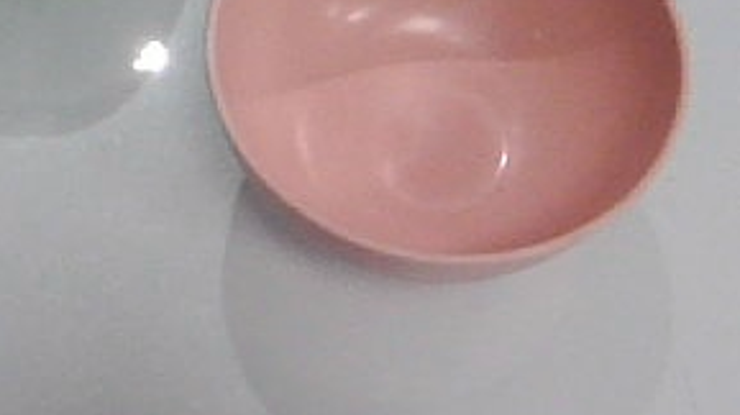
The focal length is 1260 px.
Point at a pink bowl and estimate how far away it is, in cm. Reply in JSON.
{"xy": [449, 60], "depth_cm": 40.2}
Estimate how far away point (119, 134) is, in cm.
40.8
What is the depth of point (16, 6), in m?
0.43
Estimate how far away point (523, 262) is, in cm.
33.8
